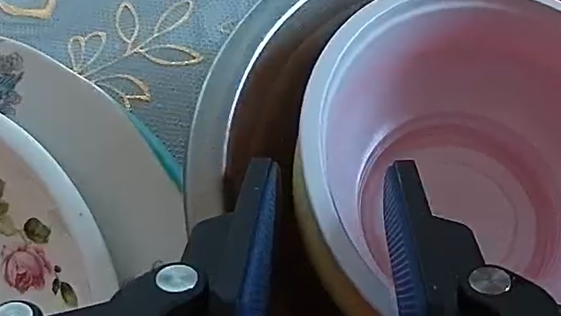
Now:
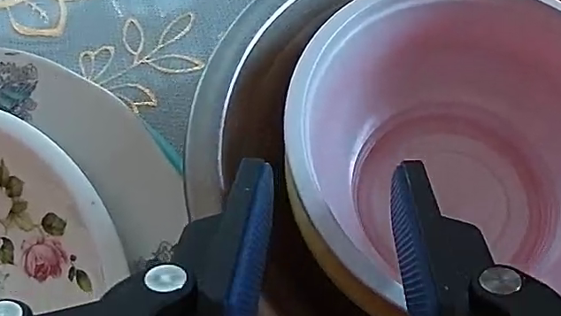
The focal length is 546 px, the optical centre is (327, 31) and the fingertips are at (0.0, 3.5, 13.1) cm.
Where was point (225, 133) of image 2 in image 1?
[231, 135]
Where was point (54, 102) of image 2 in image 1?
[39, 96]
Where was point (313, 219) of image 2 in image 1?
[322, 229]
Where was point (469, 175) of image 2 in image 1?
[477, 189]
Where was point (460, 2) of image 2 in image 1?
[482, 8]
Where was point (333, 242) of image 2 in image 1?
[340, 255]
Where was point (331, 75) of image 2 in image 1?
[348, 79]
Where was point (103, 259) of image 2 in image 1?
[90, 271]
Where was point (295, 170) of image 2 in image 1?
[309, 177]
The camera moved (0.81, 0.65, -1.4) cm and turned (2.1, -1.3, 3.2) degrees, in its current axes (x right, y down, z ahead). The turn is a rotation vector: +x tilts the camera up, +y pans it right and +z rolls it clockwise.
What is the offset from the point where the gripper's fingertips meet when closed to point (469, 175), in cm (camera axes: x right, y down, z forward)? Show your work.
Same point in image 1: (477, 189)
Lens distortion: too large to triangulate
Estimated depth ≈ 17.7 cm
Right of the camera ≈ 4.8 cm
Down from the camera ≈ 4.9 cm
From the fingertips = (right, down, depth) − fingertips = (4.8, 4.9, 17.7) − (0.0, 3.5, 13.1) = (4.8, 1.4, 4.6) cm
Between the fingers? no
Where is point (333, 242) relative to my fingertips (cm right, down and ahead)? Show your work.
Same point in image 1: (340, 255)
Lens distortion: too large to triangulate
Estimated depth ≈ 11.2 cm
Right of the camera ≈ 0.1 cm
Down from the camera ≈ 4.6 cm
From the fingertips = (right, down, depth) − fingertips = (0.1, 4.6, 11.2) − (0.0, 3.5, 13.1) = (0.1, 1.1, -1.9) cm
Between the fingers? yes
